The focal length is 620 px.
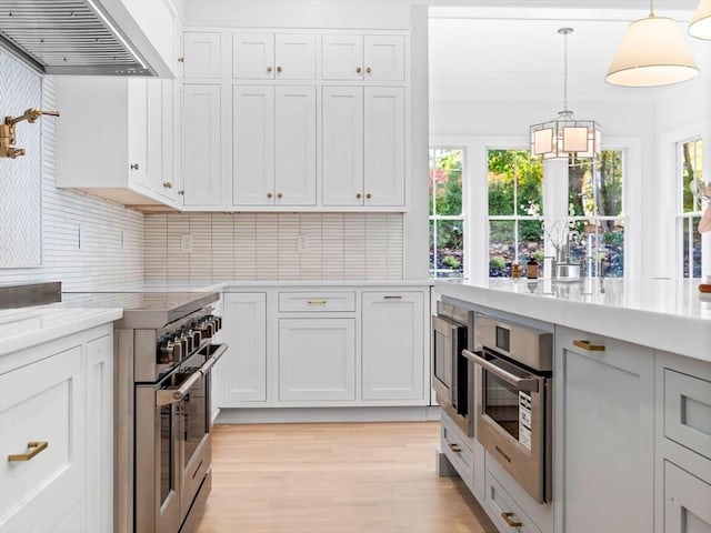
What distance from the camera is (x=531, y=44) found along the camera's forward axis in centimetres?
548

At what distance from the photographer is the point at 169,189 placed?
147 inches

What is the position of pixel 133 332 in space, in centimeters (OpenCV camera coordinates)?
(-58, 17, 161)

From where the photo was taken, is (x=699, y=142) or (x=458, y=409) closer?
(x=458, y=409)

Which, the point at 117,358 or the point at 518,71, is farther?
the point at 518,71

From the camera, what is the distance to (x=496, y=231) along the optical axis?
7.14 m

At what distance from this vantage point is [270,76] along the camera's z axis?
4.15m

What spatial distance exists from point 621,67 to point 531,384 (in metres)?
1.49

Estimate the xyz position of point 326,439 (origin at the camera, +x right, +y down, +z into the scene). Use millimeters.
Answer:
(-171, 1006, 3604)

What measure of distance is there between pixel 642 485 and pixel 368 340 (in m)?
2.81

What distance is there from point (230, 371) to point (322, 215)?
1290 millimetres

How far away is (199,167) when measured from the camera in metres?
4.14

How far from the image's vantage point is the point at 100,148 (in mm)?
2809

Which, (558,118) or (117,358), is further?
(558,118)

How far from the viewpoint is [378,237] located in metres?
4.48

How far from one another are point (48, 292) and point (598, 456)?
78.4 inches

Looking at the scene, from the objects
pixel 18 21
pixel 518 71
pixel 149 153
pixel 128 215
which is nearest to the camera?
pixel 18 21

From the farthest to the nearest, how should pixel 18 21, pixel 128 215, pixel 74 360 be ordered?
pixel 128 215 → pixel 18 21 → pixel 74 360

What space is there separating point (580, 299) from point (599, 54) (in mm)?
5057

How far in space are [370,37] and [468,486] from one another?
2.97m

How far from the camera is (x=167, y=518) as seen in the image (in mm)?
1748

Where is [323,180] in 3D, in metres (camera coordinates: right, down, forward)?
(-0.21, -0.58, 4.18)

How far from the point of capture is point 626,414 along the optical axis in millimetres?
1273
